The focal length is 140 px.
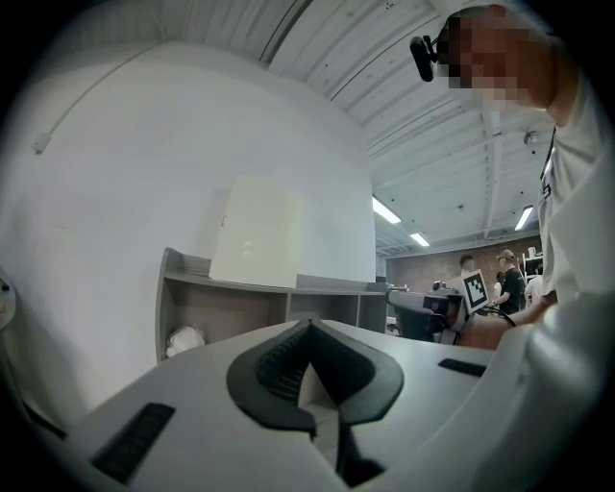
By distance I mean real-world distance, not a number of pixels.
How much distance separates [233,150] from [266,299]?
0.603 metres

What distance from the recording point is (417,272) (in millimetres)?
5174

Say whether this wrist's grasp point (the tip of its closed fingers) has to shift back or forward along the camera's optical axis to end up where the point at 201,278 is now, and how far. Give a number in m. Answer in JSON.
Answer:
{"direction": "forward", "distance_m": 0.180}

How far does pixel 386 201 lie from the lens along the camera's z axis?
107.95 inches

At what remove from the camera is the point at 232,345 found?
0.069 metres

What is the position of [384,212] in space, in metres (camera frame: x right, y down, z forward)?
(1.315, -0.557, 2.285)

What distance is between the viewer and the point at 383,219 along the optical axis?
343.0 cm

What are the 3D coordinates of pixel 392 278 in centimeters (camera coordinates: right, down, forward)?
(378.4, 147.9, 588.7)

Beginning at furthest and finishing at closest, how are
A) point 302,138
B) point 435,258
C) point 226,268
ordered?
point 435,258, point 302,138, point 226,268

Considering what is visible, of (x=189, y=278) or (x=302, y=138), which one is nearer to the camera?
(x=189, y=278)

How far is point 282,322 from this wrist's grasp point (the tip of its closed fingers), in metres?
0.326

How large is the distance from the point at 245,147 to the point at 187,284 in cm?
57.6

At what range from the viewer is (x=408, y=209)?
9.469 ft

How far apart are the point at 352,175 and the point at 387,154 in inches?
50.49

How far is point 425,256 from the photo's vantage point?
5.092 m

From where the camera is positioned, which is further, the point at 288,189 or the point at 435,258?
the point at 435,258

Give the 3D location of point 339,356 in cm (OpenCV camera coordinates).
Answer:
(1.9, 6.7, 7.3)

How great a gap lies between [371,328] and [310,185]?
0.836 metres

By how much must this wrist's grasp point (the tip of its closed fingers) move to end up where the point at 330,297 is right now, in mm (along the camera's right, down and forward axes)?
(94, 189, 537)

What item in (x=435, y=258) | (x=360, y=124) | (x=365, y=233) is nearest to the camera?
(x=365, y=233)

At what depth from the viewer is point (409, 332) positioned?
0.680 ft

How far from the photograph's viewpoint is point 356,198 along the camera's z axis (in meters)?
0.898

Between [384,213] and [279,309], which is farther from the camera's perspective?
[384,213]

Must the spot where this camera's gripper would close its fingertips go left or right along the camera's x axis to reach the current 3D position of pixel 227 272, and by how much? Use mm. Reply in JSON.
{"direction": "left", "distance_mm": 222}

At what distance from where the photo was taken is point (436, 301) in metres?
0.189

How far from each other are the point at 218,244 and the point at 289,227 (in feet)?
0.726

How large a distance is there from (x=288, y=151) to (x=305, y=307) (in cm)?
74.5
